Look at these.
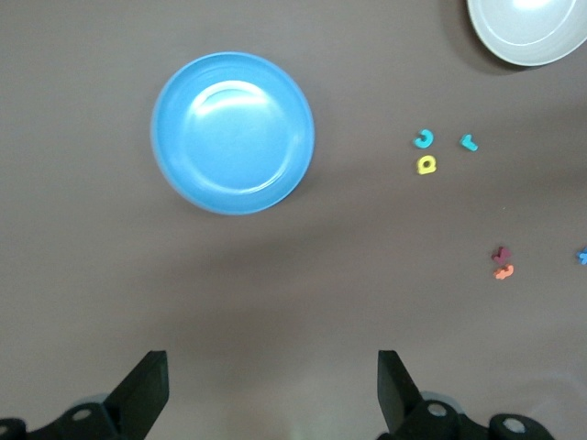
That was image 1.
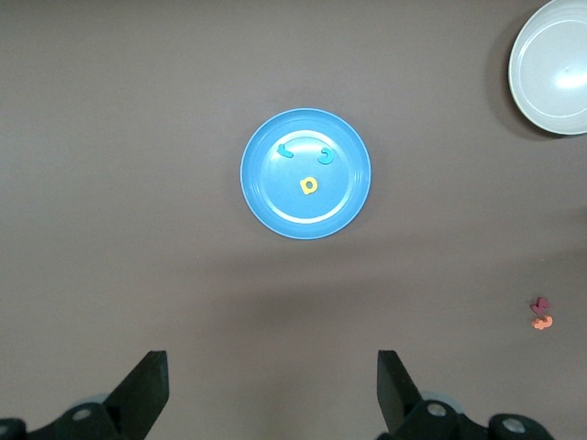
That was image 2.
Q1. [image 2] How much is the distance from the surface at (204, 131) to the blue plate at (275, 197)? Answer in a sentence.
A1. The surface at (204, 131) and the blue plate at (275, 197) are 15.1 cm apart.

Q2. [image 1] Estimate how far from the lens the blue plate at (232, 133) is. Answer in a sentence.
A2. From where the picture was taken, the blue plate at (232, 133) is about 46.1 cm away.

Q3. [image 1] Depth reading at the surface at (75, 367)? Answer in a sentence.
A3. The camera sees the surface at (75, 367) at a depth of 52.5 cm.

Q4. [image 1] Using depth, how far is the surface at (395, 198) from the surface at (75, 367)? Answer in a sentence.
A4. The real-world distance between the surface at (395, 198) and the surface at (75, 367) is approximately 53.6 cm.

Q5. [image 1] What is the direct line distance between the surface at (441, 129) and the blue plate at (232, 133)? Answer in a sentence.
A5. The surface at (441, 129) and the blue plate at (232, 133) sit about 29.1 cm from each other.

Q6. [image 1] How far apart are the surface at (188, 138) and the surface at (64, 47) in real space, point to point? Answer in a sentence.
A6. The direct distance between the surface at (188, 138) and the surface at (64, 47) works out to 17.2 cm.

